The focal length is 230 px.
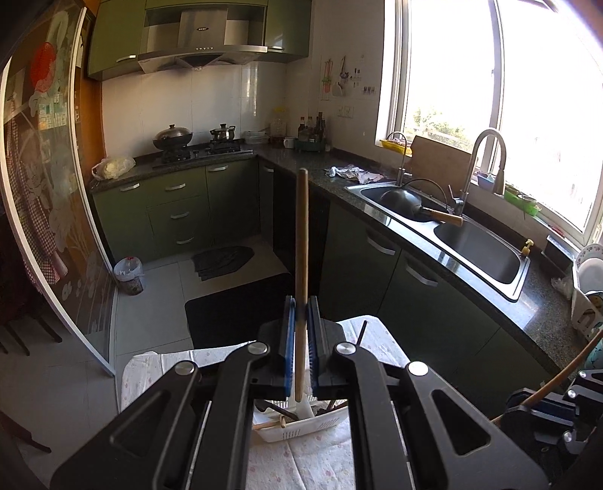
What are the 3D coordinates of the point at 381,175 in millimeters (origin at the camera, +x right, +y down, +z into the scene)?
(464, -403, 1208)

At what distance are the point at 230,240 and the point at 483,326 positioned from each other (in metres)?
1.79

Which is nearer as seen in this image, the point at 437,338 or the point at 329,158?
the point at 437,338

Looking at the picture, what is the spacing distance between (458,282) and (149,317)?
1619 mm

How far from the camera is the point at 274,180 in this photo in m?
1.44

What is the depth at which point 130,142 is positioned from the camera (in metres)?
1.43

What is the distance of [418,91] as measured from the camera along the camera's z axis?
1.03 meters

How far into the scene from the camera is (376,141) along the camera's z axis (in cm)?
131.9

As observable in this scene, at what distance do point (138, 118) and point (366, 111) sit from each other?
1.79 m

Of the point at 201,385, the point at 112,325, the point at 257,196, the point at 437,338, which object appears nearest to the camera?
the point at 201,385

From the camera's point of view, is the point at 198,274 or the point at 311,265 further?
the point at 198,274

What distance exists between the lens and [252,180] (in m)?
1.67

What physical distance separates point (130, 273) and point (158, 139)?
968mm

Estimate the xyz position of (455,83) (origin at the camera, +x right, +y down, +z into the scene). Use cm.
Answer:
(84.1, -87.8, 79.6)

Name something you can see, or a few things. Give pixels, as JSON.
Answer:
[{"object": "white basket", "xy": [301, 430]}, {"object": "chopstick", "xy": [301, 264]}]

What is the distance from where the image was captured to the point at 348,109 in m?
1.41

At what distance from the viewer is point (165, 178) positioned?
1323 mm

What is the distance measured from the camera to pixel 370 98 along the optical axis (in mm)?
1224
